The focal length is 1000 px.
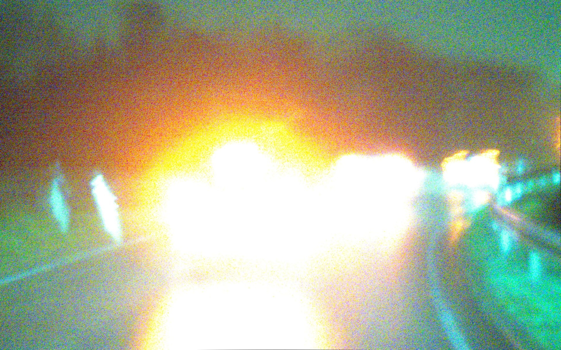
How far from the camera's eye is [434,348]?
792 cm

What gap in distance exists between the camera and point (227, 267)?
1185 cm

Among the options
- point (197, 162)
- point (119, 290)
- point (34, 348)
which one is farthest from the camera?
point (197, 162)

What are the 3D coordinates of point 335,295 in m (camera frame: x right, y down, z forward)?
(0.61, 1.33, 10.79)

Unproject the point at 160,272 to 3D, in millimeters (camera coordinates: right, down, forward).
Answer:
(-1418, 1207, 12046)

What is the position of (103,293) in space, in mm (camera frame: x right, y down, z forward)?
(-1905, 1327, 10917)

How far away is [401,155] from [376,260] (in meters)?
14.1

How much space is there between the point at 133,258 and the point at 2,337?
6054mm

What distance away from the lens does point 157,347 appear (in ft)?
25.8

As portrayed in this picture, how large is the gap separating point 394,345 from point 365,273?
4752 mm

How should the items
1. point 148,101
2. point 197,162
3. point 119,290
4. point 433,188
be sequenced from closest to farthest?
point 119,290 → point 197,162 → point 433,188 → point 148,101

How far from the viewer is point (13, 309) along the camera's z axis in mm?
9672

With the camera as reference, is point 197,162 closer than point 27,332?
No

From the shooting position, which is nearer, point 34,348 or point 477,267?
point 34,348

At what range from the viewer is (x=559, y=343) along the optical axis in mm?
7596

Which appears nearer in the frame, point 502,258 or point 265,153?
point 265,153

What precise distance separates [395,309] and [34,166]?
160 ft

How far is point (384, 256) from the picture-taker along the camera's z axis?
1522cm

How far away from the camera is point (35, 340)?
8160mm

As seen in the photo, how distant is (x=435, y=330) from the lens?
878 cm

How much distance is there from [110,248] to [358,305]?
6.66 meters

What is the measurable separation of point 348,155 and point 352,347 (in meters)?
19.9

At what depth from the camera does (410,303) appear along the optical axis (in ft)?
34.4
